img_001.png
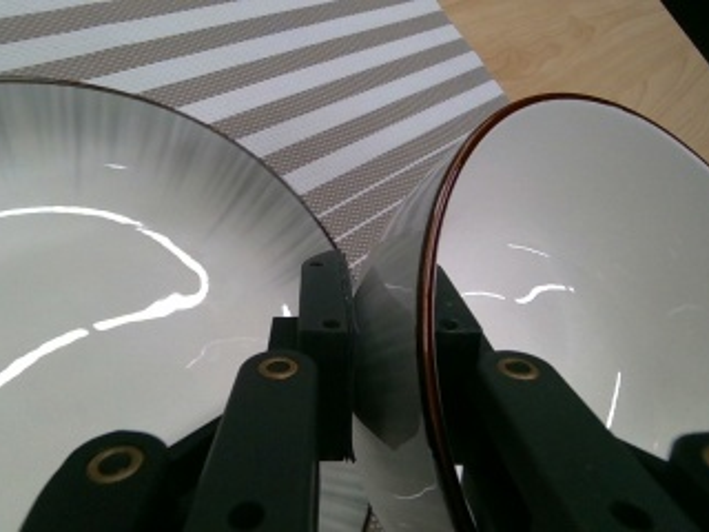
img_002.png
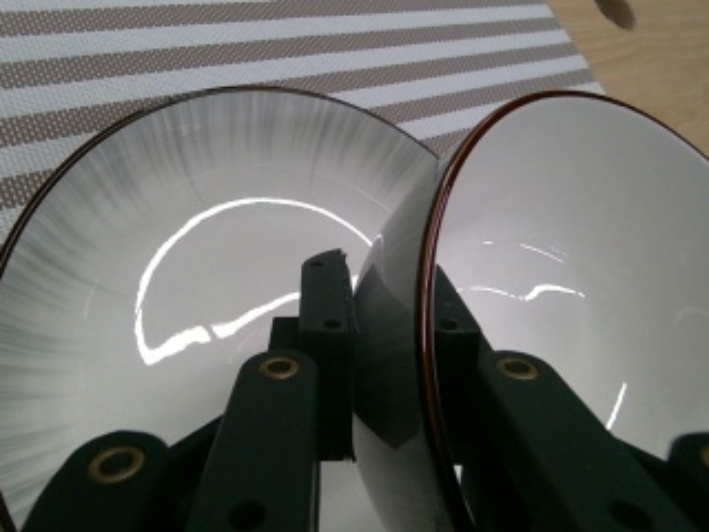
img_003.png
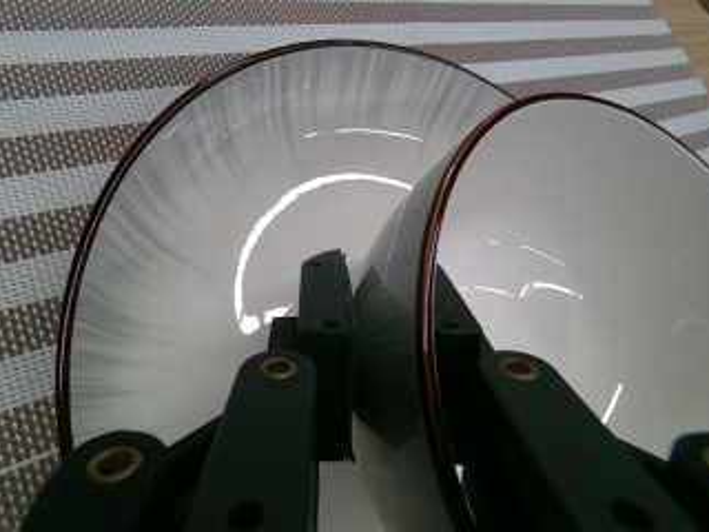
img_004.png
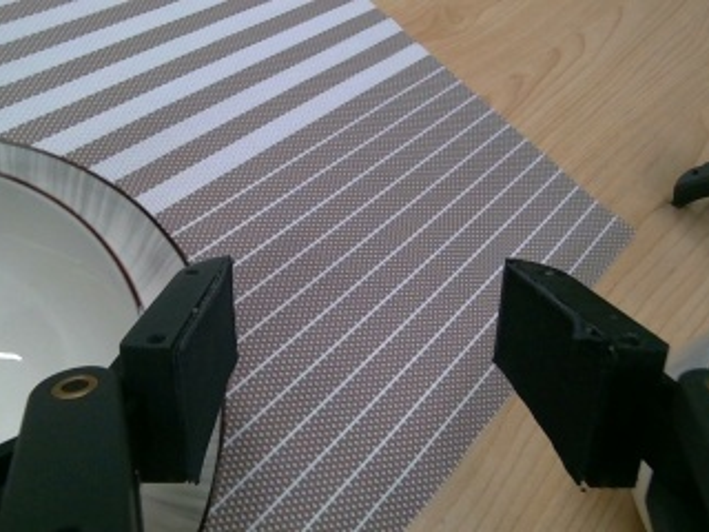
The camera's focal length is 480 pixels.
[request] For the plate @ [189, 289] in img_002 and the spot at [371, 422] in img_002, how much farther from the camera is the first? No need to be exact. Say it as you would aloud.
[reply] seven centimetres
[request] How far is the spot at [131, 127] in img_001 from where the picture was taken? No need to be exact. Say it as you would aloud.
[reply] fifteen centimetres
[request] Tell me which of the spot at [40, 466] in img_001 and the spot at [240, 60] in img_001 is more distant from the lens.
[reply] the spot at [240, 60] in img_001
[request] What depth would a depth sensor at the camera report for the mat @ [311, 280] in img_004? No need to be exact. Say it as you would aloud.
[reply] twenty centimetres
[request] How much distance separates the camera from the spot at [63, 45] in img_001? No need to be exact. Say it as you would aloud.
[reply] eighteen centimetres
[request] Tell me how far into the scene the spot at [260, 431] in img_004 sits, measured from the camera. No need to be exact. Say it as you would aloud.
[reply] seventeen centimetres
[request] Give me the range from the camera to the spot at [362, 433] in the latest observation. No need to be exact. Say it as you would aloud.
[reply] eighteen centimetres
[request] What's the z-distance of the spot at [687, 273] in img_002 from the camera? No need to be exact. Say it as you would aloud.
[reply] seventeen centimetres
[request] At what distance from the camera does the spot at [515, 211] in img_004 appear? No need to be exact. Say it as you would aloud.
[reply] twenty-five centimetres
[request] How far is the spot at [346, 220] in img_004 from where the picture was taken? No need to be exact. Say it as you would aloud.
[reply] twenty-two centimetres
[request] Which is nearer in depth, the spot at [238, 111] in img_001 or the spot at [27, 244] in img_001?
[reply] the spot at [27, 244] in img_001
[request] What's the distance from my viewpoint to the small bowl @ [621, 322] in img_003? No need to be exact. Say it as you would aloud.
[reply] seventeen centimetres
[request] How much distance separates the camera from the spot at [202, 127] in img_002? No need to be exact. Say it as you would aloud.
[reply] sixteen centimetres
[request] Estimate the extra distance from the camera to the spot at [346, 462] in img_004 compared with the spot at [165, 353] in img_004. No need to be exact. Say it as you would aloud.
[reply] eleven centimetres
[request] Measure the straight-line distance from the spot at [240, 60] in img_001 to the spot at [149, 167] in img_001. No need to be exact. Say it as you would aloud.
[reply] nine centimetres
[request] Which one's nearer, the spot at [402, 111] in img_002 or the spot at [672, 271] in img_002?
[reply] the spot at [672, 271] in img_002
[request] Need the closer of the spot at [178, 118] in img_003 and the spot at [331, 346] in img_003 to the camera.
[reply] the spot at [331, 346] in img_003
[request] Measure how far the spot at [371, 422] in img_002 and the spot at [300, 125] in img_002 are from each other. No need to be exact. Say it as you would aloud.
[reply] thirteen centimetres
